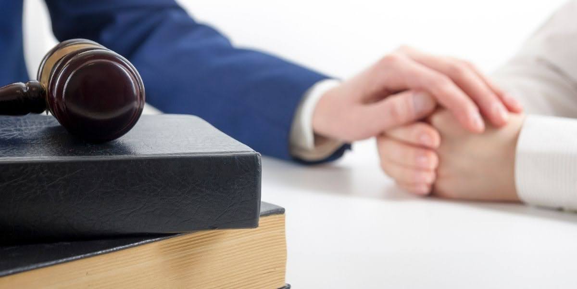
> Camera-wise, the gavel head near <91, 90> or the white shirt cuff near <305, 126>, which is closer?
the gavel head
> What's the minimum gripper opening that fits around the gavel head near <91, 90>? A rough figure will do.
6 cm
> Could you tell me how far apart the gavel head near <91, 90> and the white shirt cuff near <305, 126> really are? A rough figure will do.
34 cm
